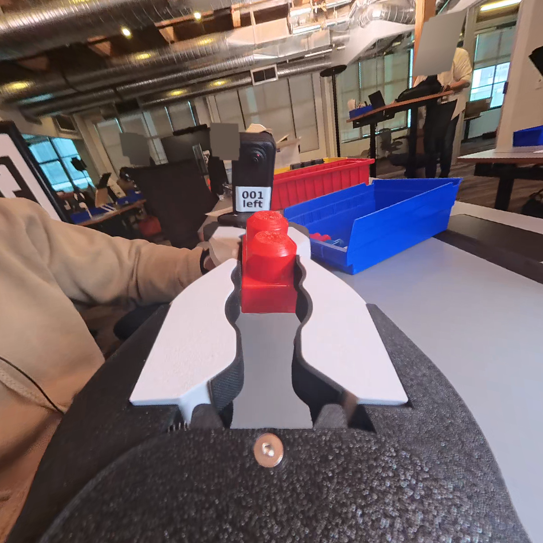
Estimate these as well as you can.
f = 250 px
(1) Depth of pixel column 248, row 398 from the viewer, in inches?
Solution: About 9.9 inches from the camera.
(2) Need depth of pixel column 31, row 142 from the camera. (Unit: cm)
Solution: Looks like 497.5 centimetres.
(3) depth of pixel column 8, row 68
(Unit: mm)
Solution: Roughly 3828 millimetres.
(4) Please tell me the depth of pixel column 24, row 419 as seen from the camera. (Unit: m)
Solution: 0.230 metres from the camera.
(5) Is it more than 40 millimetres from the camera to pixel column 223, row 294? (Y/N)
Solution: Y
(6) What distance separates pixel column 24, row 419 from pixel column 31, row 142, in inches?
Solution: Roughly 281.2 inches in a straight line.
